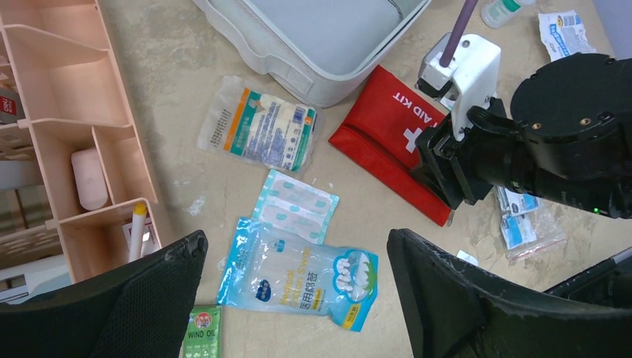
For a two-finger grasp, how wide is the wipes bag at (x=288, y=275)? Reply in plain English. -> In reality, the wipes bag at (x=288, y=275) is 7.6 centimeters wide.
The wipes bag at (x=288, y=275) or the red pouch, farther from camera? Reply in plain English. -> Measured from the camera, the farther of the wipes bag at (x=288, y=275) and the red pouch is the red pouch.
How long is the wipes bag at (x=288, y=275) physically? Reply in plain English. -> The true length of the wipes bag at (x=288, y=275), not its pixel size, is 17.3 centimeters.
